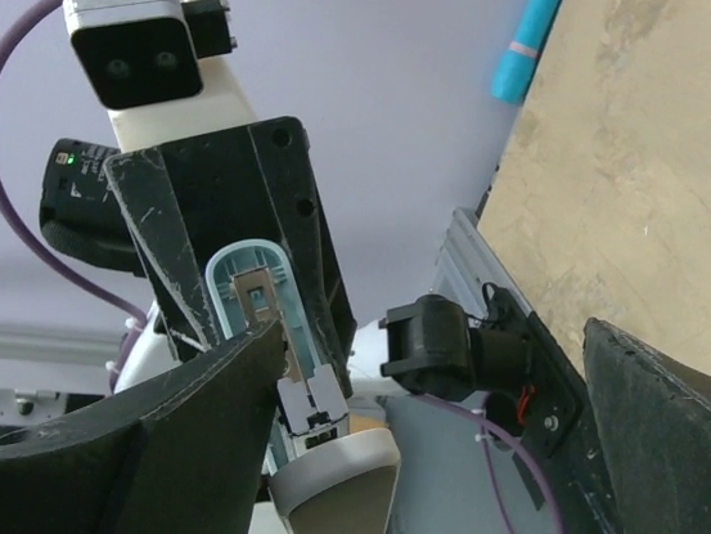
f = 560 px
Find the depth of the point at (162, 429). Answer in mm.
That's 89 millimeters.
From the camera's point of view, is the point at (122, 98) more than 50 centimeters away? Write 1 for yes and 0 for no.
0
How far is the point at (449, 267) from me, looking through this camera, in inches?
Somewhere near 31.0 inches.
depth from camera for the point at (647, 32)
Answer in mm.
Approximately 455 millimeters.
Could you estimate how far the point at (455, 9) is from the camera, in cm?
The depth is 65.5 centimeters.
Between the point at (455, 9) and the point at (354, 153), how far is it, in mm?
Roughly 216 millimeters.
